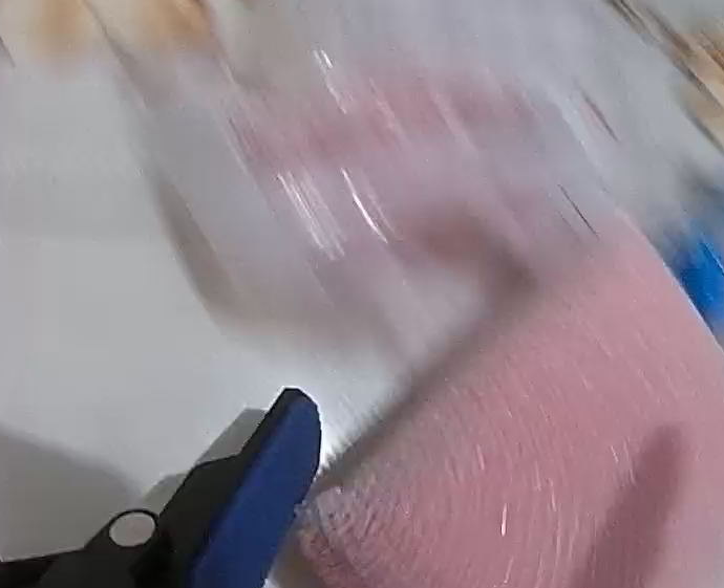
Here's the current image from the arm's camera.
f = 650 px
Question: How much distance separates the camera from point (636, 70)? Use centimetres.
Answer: 21.5 cm

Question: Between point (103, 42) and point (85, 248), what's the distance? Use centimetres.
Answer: 5.6 cm

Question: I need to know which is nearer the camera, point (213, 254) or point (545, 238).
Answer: point (213, 254)

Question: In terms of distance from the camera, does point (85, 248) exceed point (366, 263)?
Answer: no

